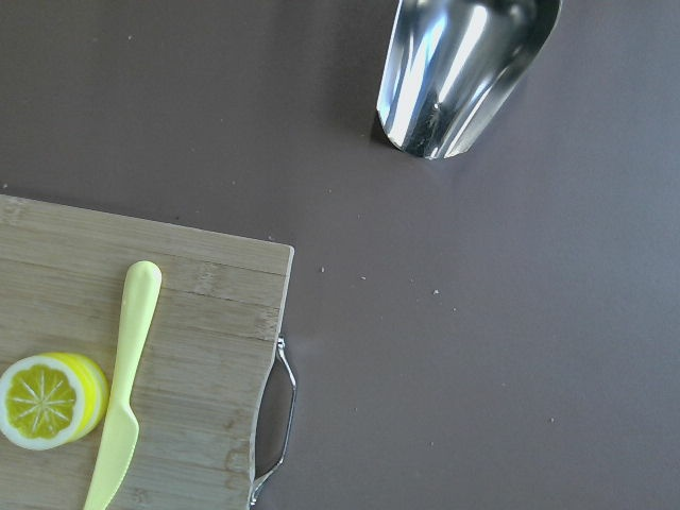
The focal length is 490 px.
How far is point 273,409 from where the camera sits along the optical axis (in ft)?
1.12

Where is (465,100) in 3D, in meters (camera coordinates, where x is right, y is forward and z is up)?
(0.082, 0.322, 0.100)

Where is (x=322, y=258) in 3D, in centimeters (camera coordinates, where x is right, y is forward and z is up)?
(-1.3, 34.4, -0.4)

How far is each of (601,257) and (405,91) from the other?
0.18m

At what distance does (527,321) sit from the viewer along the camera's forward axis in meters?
0.35

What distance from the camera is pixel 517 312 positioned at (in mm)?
347

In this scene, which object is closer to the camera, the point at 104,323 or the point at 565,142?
the point at 104,323

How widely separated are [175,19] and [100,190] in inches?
5.13

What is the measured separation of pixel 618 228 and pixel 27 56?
1.419ft

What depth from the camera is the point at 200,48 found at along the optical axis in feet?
1.12

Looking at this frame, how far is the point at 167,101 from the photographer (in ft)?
1.12

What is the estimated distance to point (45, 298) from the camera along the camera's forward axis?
12.75 inches

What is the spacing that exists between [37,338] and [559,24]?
41.7 cm

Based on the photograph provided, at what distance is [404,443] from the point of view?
0.34 m

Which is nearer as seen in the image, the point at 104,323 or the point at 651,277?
the point at 104,323

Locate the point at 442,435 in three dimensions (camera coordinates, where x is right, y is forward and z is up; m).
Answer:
(0.071, 0.346, -0.128)

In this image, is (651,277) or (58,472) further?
(651,277)

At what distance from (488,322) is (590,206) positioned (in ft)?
0.36

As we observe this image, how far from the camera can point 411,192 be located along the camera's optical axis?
0.34 m

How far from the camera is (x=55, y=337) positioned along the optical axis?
32.4cm

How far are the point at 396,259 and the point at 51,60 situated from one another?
0.913 ft
